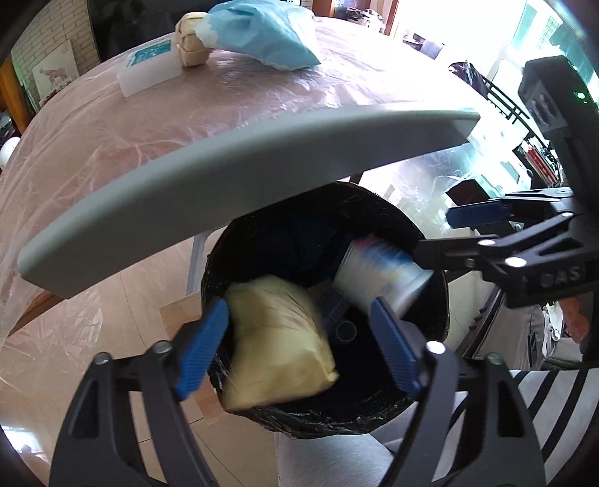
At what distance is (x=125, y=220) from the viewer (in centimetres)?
6.2

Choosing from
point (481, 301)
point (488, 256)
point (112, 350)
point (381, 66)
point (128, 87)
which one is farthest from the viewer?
point (481, 301)

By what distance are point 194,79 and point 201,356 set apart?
17.3 centimetres

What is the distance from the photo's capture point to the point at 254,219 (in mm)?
211

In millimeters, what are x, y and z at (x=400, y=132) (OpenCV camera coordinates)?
(51, -56, 97)

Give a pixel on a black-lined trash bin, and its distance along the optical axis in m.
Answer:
(430, 330), 0.186 m

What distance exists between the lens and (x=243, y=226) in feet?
0.674

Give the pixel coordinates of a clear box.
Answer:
(149, 71)

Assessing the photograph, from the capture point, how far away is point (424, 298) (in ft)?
0.687

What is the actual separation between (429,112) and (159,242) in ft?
0.482

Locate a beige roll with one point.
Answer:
(191, 41)

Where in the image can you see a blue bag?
(261,33)

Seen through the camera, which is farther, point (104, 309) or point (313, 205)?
point (104, 309)

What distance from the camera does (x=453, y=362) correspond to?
59 mm

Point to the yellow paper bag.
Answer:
(277,344)

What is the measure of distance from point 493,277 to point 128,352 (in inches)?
42.13

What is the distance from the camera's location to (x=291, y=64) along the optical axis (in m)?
0.125

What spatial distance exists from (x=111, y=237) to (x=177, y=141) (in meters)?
0.054

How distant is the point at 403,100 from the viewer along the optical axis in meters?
0.124

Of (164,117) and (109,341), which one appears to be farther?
(109,341)

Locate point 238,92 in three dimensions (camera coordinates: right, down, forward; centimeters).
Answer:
(-3.5, -9.1, 11.2)

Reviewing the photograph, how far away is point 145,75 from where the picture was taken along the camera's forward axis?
11.1cm
